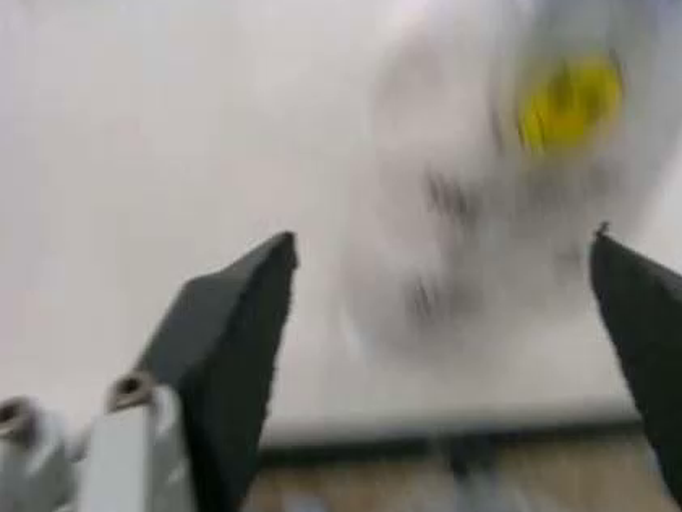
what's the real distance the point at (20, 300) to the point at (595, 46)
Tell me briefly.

44.2 cm

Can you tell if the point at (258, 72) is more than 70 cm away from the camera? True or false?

false

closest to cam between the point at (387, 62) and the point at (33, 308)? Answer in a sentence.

The closer one is the point at (387, 62).

